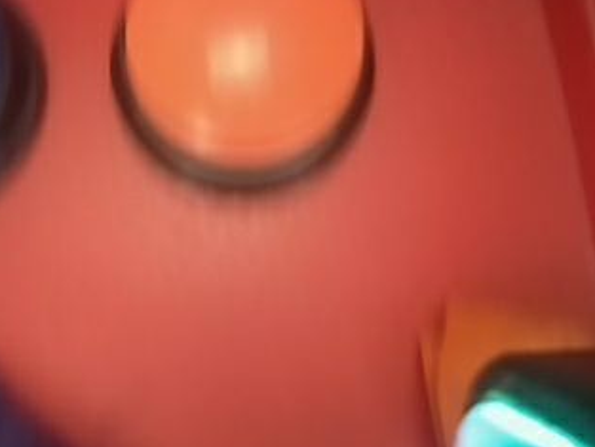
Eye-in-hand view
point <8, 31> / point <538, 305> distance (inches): 7.9
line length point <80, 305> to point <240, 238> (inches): 2.3
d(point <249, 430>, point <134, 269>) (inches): 2.6
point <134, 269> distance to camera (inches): 8.2
